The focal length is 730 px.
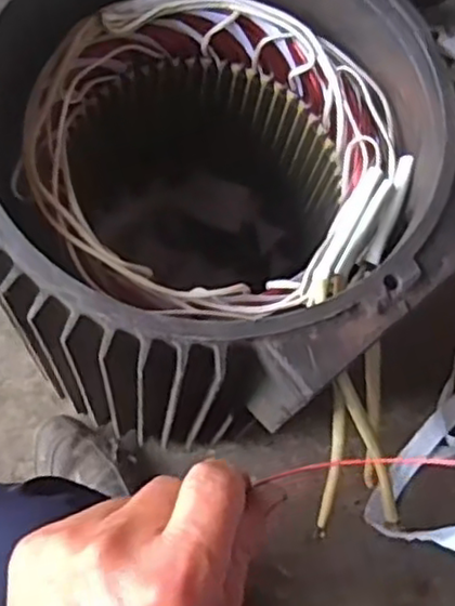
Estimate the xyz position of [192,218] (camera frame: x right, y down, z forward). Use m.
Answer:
(-0.044, -0.106, 0.894)

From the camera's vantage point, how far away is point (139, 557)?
260 millimetres

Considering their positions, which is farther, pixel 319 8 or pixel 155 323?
pixel 319 8

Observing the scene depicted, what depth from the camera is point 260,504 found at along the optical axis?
0.962ft

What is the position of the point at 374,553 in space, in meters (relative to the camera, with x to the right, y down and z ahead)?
(0.163, 0.278, 0.840)

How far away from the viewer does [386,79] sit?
593mm

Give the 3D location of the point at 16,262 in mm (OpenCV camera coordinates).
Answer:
(-132, -26, 450)

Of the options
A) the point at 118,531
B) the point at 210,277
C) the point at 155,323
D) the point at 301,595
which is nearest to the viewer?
the point at 118,531

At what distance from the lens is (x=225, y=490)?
0.274 meters

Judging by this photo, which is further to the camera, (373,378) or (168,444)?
(168,444)

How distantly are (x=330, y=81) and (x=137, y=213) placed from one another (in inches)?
14.51

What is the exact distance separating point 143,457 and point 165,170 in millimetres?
332

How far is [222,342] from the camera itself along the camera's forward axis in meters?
0.452

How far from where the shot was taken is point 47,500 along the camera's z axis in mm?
392

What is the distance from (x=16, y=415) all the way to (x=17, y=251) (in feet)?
1.500

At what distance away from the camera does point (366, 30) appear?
58.2 centimetres

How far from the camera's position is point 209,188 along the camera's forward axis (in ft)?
2.792

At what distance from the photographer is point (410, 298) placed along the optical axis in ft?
1.553

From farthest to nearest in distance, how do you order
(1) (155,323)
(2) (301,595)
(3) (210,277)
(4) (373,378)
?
1. (3) (210,277)
2. (2) (301,595)
3. (4) (373,378)
4. (1) (155,323)

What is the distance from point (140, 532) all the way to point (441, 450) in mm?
667

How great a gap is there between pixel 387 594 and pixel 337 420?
0.357 m

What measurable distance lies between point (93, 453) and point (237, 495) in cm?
55.8

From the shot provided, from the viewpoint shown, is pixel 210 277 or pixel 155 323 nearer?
pixel 155 323
